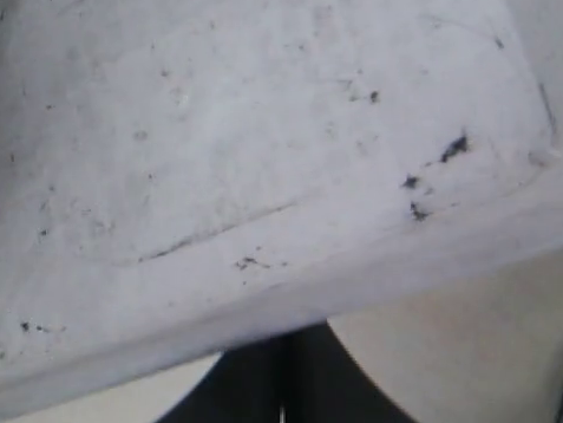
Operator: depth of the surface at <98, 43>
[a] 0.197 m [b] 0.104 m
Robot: [a]
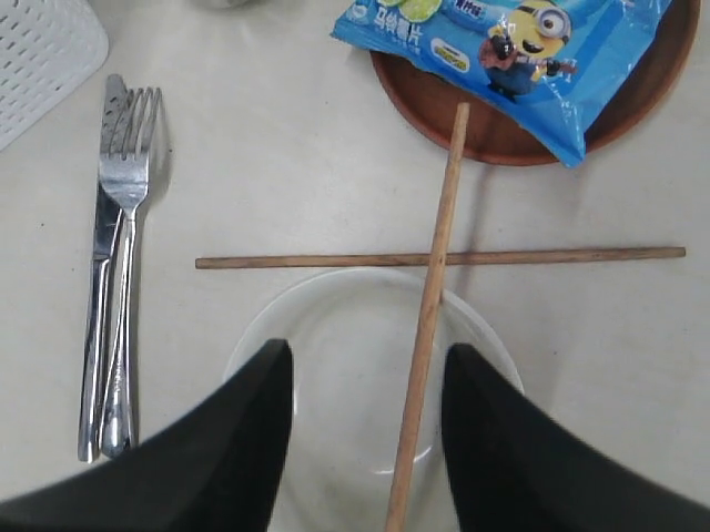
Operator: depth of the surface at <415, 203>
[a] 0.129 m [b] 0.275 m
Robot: [b]
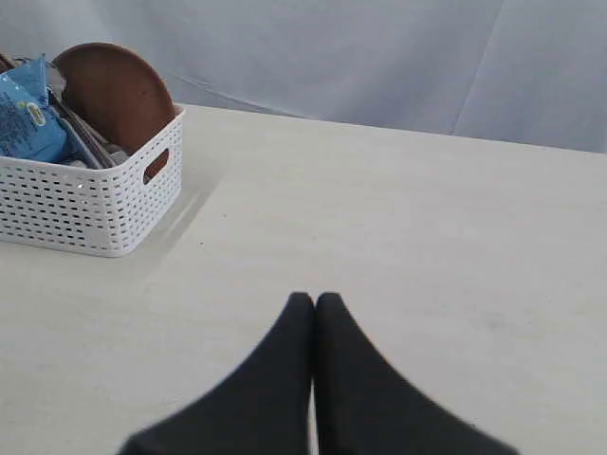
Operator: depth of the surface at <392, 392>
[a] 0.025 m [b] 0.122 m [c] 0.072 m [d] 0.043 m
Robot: [c]
